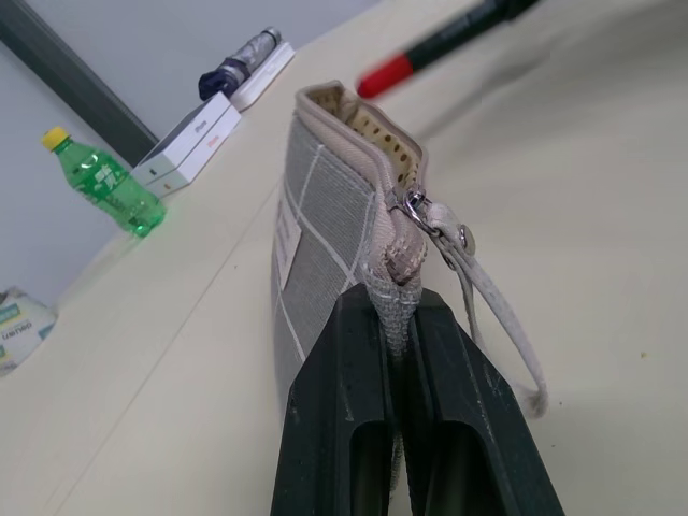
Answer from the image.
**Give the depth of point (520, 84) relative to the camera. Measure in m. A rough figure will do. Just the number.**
0.28

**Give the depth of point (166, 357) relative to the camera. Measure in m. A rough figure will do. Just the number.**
0.30

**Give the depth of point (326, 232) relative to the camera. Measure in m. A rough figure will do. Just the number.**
0.14

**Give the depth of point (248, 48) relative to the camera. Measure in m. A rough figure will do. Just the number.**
0.73

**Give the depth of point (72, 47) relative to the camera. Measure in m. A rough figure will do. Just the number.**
0.84

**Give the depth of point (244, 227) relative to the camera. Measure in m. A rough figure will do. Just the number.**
0.38

